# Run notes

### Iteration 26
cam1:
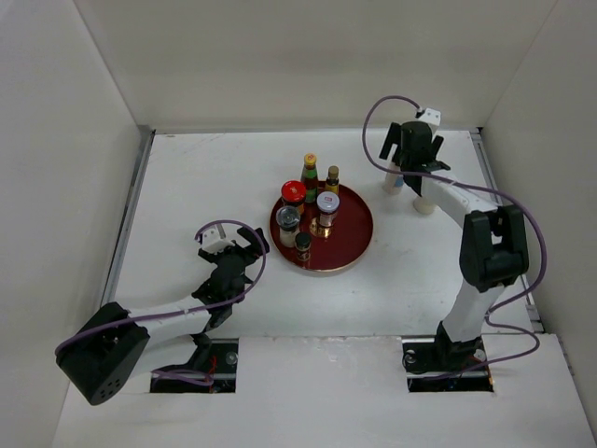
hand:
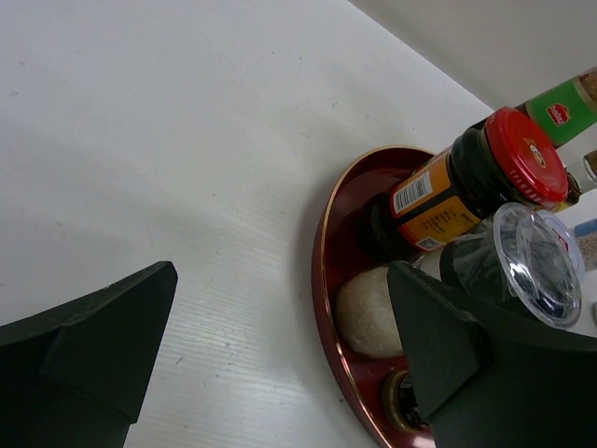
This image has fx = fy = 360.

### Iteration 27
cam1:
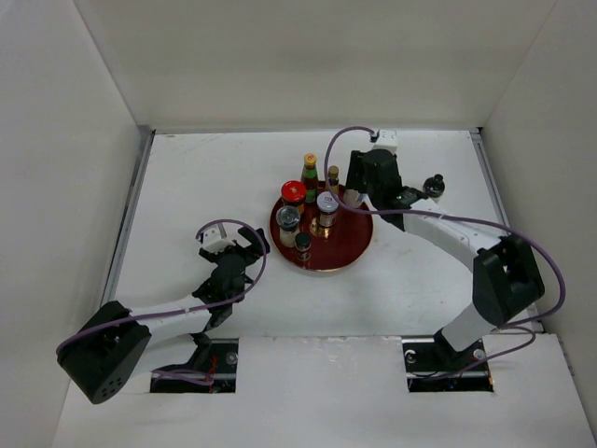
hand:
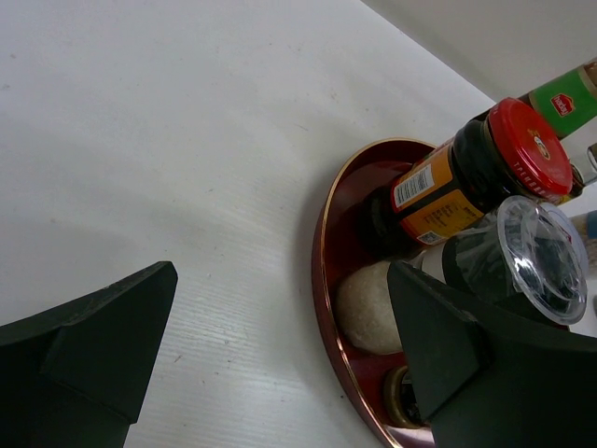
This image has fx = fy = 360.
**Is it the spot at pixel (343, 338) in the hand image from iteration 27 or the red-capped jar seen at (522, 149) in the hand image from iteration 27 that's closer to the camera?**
the red-capped jar seen at (522, 149) in the hand image from iteration 27

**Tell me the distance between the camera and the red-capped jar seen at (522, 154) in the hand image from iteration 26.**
approx. 20.3 cm

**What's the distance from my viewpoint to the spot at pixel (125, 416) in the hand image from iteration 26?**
approx. 10.7 cm

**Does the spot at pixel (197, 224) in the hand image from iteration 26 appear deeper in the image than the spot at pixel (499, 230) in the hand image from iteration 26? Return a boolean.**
true

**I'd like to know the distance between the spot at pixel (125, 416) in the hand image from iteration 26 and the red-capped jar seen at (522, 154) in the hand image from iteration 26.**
approx. 22.6 cm

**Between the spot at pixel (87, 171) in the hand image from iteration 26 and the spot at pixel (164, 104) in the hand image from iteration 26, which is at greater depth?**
the spot at pixel (164, 104) in the hand image from iteration 26

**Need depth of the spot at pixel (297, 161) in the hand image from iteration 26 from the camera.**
approx. 30.8 cm

